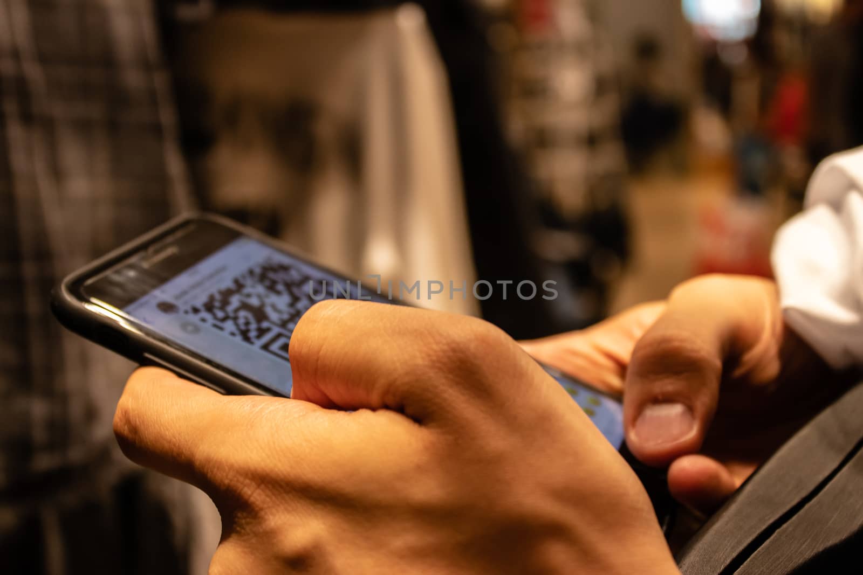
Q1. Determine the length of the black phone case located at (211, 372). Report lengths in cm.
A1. My estimate is 13.5 cm.

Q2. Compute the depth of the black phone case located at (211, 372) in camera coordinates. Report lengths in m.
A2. The camera is 0.154 m from the black phone case located at (211, 372).

